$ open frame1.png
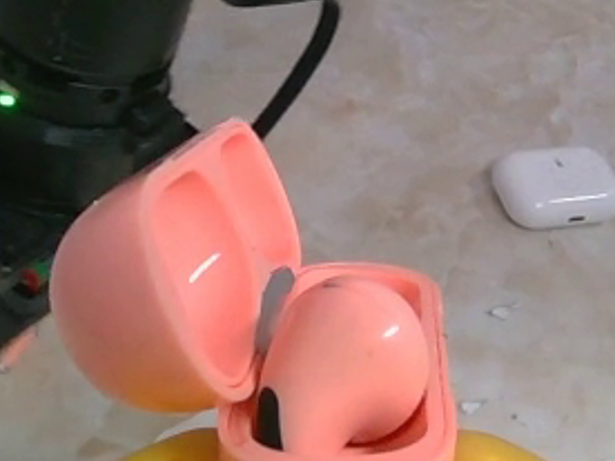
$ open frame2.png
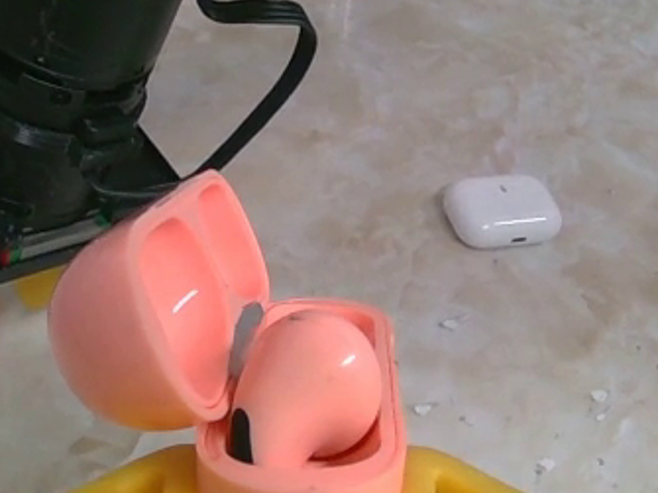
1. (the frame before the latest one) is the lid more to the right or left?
left
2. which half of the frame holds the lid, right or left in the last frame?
left
